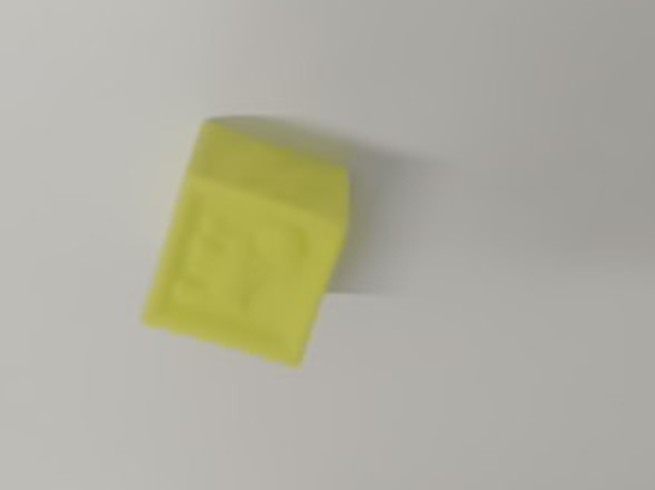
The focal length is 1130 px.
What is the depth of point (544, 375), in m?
0.42
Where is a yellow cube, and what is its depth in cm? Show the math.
Location: (264, 208)
Edge pixels: (174, 220), (333, 271)
Size in the image = sqrt((333 - 174)^2 + (271 - 220)^2) = 167 px
Real size: about 5.2 cm
Distance from the camera = focal length * real size / size in the image = 1130 * 5.2 / 167 = 35.2 cm
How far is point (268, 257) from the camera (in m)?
0.35
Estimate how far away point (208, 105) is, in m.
0.39
